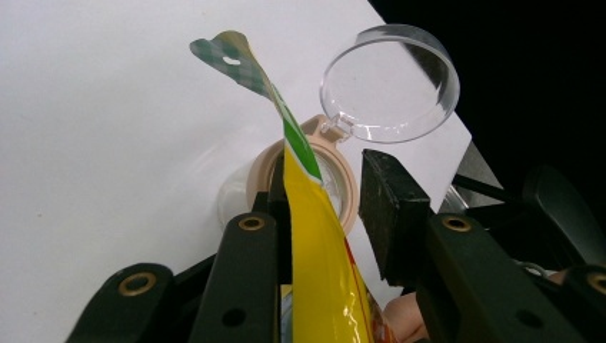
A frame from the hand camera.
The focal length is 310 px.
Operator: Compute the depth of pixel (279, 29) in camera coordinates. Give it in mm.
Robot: 342 millimetres
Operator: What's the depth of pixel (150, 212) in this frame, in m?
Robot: 0.238 metres
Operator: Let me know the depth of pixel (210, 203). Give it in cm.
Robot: 26.3 centimetres
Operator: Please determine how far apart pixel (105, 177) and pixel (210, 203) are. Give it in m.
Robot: 0.080 metres
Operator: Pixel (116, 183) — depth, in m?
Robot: 0.231 metres
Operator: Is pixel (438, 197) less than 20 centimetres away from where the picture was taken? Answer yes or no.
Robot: no
